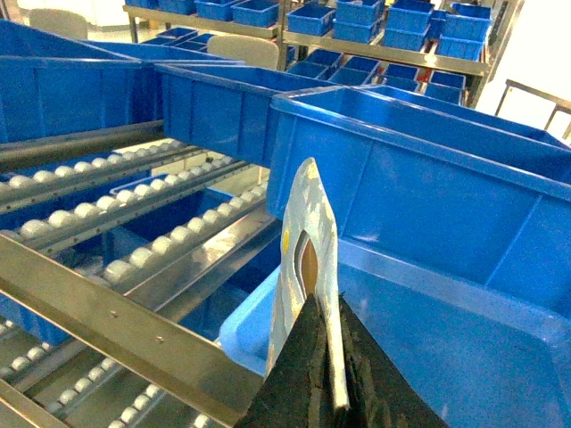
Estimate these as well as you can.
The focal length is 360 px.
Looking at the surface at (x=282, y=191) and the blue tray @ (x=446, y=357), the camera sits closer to the blue tray @ (x=446, y=357).
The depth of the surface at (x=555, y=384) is 35.7 cm.
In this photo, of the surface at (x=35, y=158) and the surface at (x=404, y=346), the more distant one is the surface at (x=35, y=158).
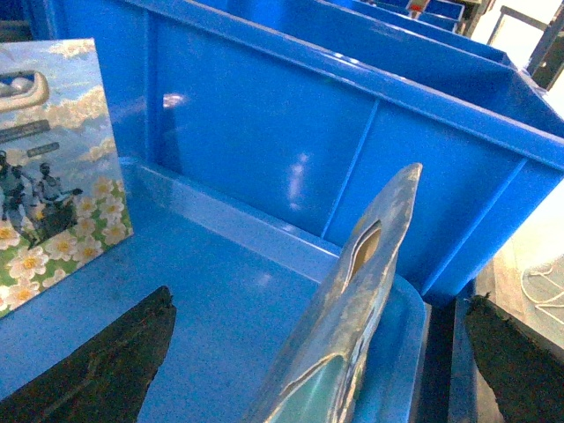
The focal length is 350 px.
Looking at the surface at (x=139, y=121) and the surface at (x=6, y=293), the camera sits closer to the surface at (x=6, y=293).
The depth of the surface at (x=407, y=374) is 22.1 cm.
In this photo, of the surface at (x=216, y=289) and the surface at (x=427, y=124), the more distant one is the surface at (x=216, y=289).
